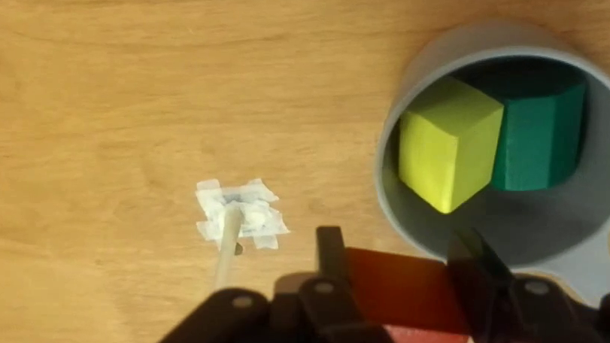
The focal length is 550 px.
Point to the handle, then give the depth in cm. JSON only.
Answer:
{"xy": [593, 273], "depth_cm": 20.2}

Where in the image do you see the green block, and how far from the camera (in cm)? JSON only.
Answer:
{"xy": [537, 141], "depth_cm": 20.0}

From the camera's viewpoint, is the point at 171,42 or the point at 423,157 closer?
the point at 423,157

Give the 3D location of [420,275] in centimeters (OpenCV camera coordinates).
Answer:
(3.4, 3.1, 16.5)

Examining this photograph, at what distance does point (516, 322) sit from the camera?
0.392 ft

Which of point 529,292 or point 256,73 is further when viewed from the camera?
point 256,73

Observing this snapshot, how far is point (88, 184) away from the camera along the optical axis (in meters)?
0.295

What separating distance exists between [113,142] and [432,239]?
0.165m

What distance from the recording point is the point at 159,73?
0.255m

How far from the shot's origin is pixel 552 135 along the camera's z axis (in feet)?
0.651

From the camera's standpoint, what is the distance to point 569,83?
0.196 m

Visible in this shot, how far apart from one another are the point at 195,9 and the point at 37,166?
130mm

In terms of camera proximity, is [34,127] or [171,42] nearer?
[171,42]

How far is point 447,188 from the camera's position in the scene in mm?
195

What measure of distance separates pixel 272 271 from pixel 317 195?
0.058 metres

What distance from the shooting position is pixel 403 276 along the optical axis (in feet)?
0.533

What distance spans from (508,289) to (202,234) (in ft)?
0.652

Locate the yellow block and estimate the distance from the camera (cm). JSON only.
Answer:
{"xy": [449, 145], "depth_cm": 18.6}

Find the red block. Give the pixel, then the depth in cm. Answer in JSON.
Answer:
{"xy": [414, 295], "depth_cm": 15.4}

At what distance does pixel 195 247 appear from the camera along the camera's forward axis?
305 millimetres

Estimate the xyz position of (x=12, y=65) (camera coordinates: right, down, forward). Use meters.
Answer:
(-0.140, -0.051, 0.265)
